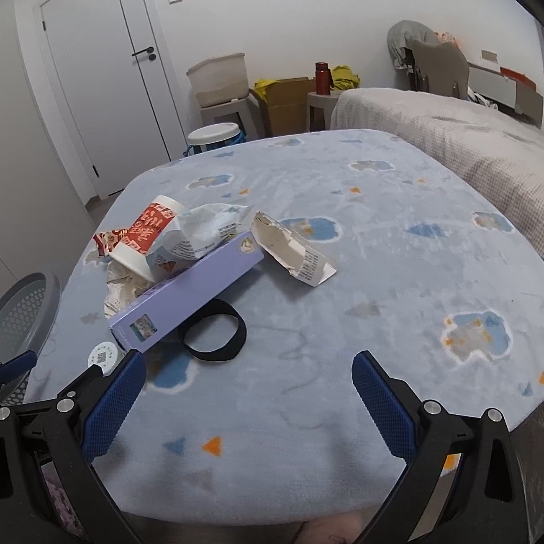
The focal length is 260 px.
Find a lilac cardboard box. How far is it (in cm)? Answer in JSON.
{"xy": [157, 312], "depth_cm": 18.5}
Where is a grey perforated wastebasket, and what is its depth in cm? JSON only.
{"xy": [32, 297], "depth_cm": 37.6}
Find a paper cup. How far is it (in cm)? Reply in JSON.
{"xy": [132, 248], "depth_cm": 22.2}
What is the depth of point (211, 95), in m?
1.213
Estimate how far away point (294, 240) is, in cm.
22.8
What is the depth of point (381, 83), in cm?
133.2
